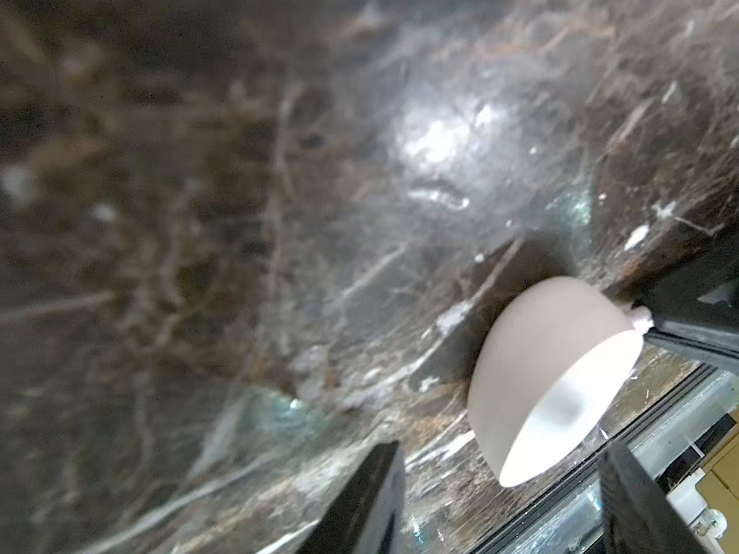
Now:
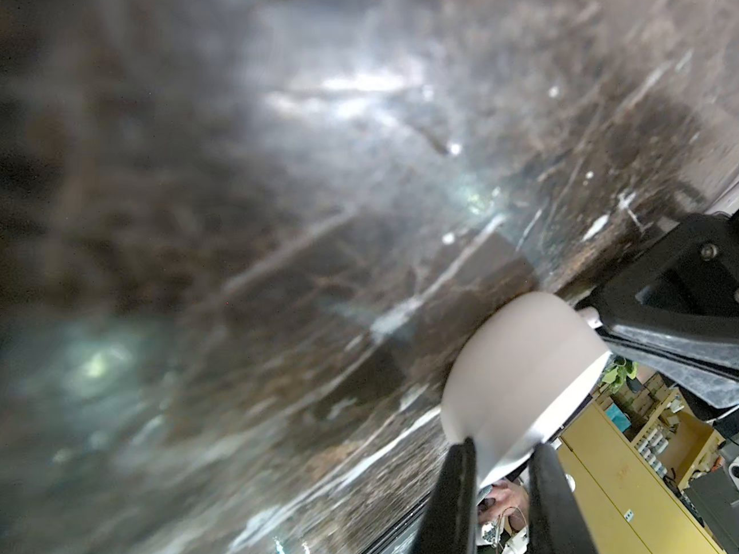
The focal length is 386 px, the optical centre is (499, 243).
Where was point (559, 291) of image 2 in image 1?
[615, 295]
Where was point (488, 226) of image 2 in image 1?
[512, 246]
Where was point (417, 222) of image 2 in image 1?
[451, 249]
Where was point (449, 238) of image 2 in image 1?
[480, 258]
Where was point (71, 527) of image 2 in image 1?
[282, 433]
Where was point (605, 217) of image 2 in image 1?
[645, 227]
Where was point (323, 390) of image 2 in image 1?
[412, 366]
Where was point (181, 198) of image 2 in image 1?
[317, 250]
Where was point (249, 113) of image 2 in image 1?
[341, 208]
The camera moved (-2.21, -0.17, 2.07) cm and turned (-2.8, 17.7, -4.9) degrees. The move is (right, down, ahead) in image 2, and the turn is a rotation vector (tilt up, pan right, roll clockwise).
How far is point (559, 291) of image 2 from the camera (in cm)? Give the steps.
Same point in image 1: (615, 295)
Lens distortion: small
With the camera's turn undone = (615, 295) rotated by (2.8, -17.7, 4.9) degrees = (488, 278)
Disparity in x = 488 - 559 = -71 px
Pixels from centre = 488 - 499 = -11 px
Depth = (focal length · move right - pixels from centre · move ahead) / disparity = (386 · (-2.21) - (-11) · 2.07) / (-71) = (-853.06 - (-22.77)) / (-71) = -830.29 / (-71) = 11.7 cm
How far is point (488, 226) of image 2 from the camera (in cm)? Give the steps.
Same point in image 1: (512, 246)
Lens distortion: small
With the camera's turn undone = (512, 246) rotated by (2.8, -17.7, 4.9) degrees = (391, 223)
Disparity in x = 391 - 488 = -97 px
Pixels from centre = 391 - 499 = -108 px
Depth = (focal length · move right - pixels from centre · move ahead) / disparity = (386 · (-2.21) - (-108) · 2.07) / (-97) = (-853.06 - (-223.56)) / (-97) = -629.5 / (-97) = 6.5 cm
